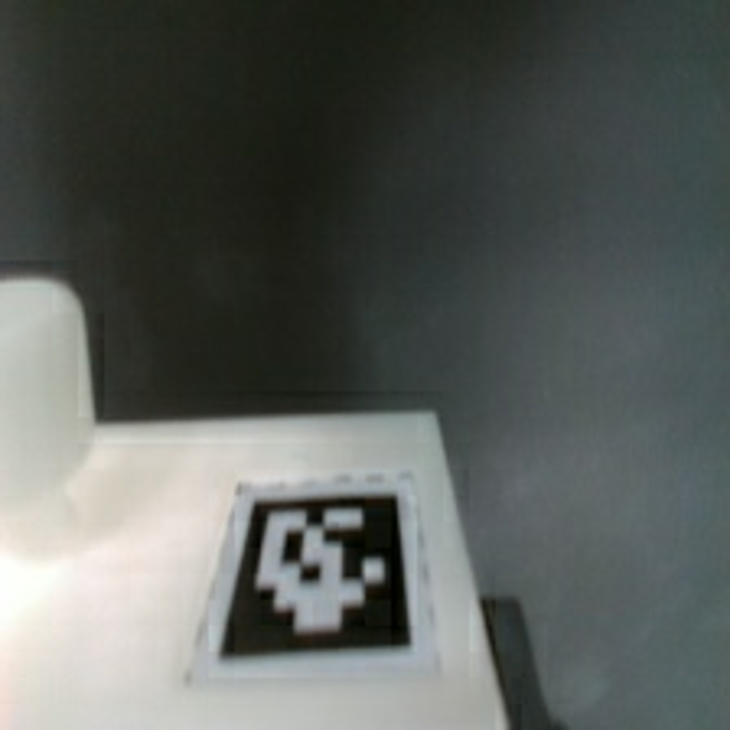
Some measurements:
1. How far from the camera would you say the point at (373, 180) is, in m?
0.128
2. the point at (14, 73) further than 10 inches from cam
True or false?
false
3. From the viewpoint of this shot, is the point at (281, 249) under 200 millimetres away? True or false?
true
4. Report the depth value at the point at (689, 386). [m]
0.139
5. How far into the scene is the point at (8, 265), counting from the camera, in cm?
13.1
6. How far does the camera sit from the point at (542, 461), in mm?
143
